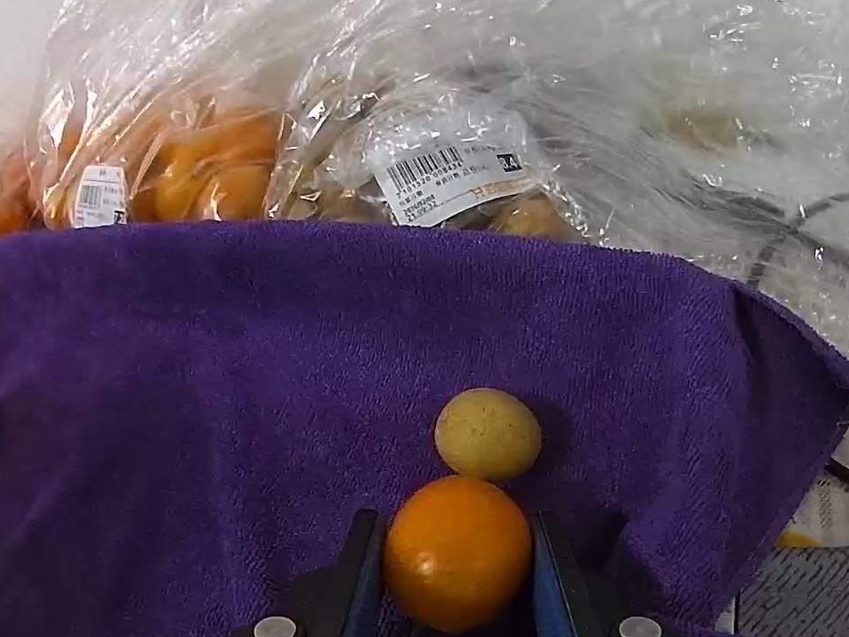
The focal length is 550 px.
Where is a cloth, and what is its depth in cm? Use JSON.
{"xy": [201, 394], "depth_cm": 16.8}
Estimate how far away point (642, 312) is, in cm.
13.0
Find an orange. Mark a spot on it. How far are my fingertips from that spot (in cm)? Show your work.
Where the fingertips would meet: at (460, 538), depth ≈ 12.9 cm
Orange: at (457, 543), depth ≈ 10.3 cm
Forward = object depth - fingertip depth = 10.3 - 12.9 = -2.6 cm
Right of the fingertips ≈ -0.1 cm
Down from the fingertips ≈ -0.7 cm
Total distance = sqrt(forward^2 + right^2 + down^2) = sqrt((-2.6)^2 + (-0.1)^2 + (-0.7)^2) = 2.7 cm
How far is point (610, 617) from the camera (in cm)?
8.3
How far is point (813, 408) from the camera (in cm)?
12.8
